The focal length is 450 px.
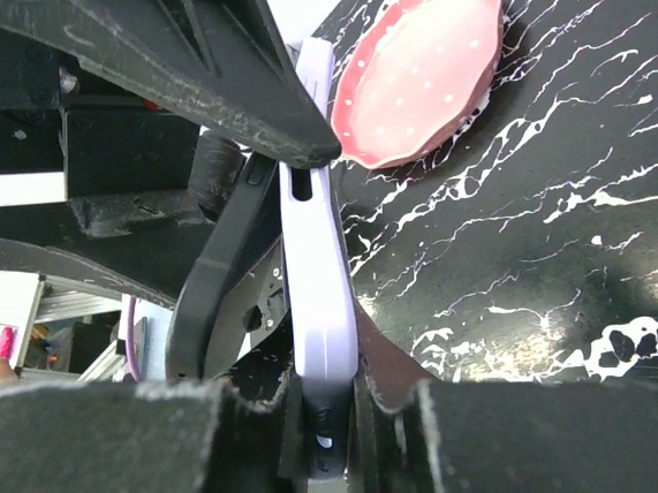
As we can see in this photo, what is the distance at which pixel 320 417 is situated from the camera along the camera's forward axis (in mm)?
90

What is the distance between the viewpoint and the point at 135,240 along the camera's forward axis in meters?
0.172

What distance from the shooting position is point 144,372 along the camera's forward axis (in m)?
0.726

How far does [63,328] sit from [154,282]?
3.063m

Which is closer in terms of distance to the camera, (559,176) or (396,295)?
(559,176)

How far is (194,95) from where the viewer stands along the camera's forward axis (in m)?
0.106

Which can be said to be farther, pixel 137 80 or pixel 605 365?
pixel 605 365

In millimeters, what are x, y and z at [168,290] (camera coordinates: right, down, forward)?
(-57, 16, 161)

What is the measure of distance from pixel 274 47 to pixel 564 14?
29.9 centimetres

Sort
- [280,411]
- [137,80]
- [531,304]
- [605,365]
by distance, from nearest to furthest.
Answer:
[280,411]
[137,80]
[605,365]
[531,304]

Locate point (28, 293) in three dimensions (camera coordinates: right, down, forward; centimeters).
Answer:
(-137.9, 21.4, 206.3)

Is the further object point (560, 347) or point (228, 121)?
point (560, 347)

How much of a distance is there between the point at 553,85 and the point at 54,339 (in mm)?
3188

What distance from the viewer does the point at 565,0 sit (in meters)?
0.330

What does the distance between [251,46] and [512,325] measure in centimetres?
23.8

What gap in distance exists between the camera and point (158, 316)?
29.49 inches

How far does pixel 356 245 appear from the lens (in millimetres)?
428

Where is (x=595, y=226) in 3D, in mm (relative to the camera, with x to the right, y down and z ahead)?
(160, -12, 267)

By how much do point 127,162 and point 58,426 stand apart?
0.541 ft

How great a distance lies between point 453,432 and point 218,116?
0.095 metres

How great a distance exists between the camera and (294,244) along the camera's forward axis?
0.310 ft

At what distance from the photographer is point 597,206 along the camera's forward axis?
0.270m

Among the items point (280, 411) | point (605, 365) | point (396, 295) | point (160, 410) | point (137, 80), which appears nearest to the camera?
point (160, 410)
